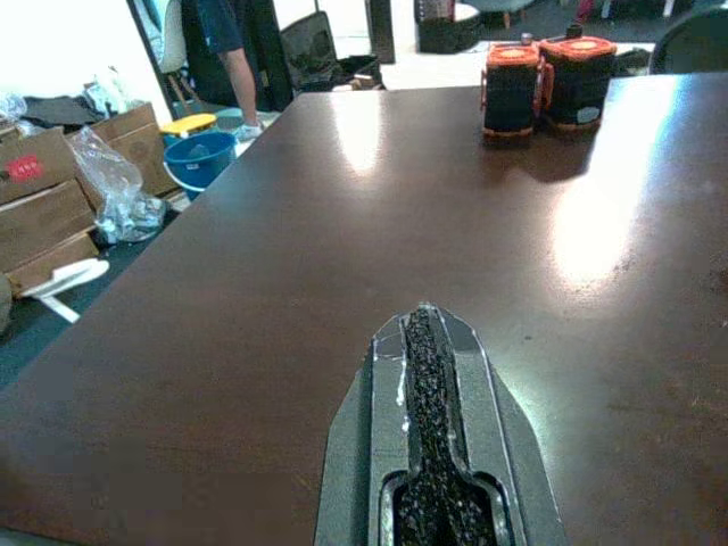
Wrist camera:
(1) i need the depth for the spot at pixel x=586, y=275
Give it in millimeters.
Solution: 320 mm
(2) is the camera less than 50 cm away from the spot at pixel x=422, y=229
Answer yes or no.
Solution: yes
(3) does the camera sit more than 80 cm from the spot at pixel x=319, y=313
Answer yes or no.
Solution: no
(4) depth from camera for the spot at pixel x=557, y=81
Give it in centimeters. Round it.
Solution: 49 cm
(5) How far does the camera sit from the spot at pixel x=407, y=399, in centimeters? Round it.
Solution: 8 cm
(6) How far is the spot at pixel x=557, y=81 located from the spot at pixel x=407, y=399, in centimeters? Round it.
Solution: 51 cm
